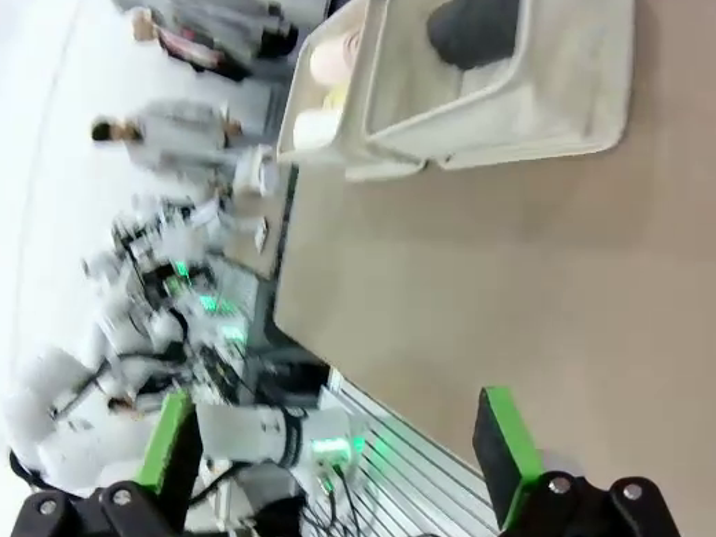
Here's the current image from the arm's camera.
From the lens, point (x=19, y=138) is about 4.203 m away.
Measured from the camera, point (x=75, y=83) is 4.470 m away.
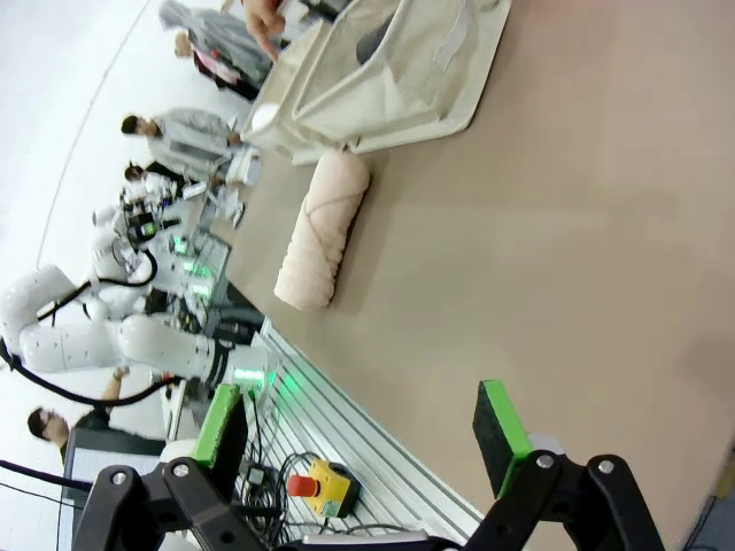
From the lens, point (x=75, y=206) is about 4.064 m away.
Measured from the camera, point (x=280, y=176) is 0.967 m away.
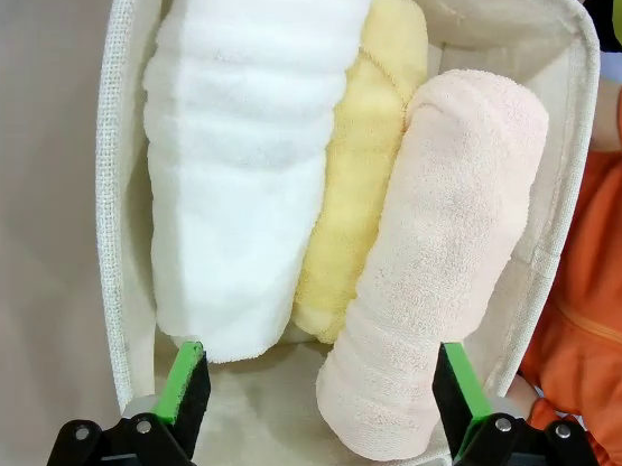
From the lens, point (x=200, y=307) is about 0.178 m away.
Measured from the camera, point (x=231, y=285) is 0.181 m away.
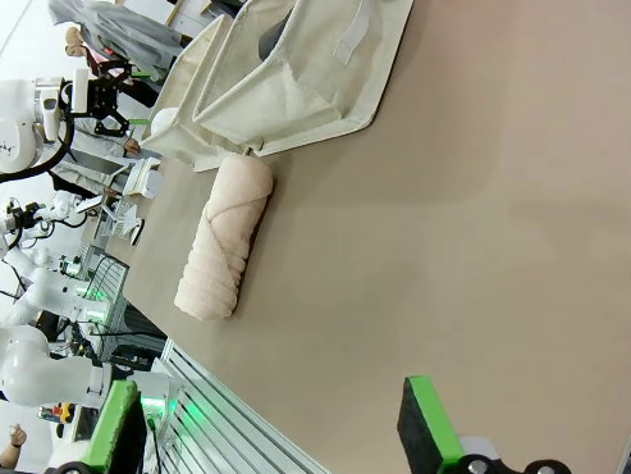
From the lens, point (x=56, y=33) is about 4.768 m away.
Measured from the camera, point (x=307, y=192) is 0.538 m away.
